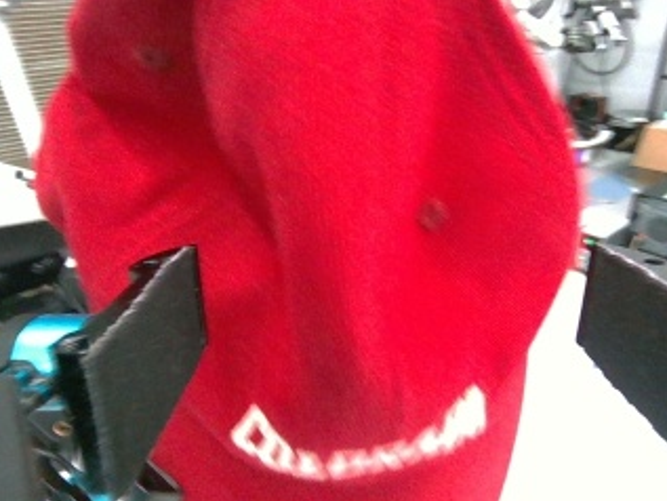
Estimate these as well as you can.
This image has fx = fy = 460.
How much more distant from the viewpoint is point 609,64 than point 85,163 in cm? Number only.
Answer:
288
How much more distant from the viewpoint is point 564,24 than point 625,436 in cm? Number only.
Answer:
230
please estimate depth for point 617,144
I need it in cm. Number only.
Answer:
287
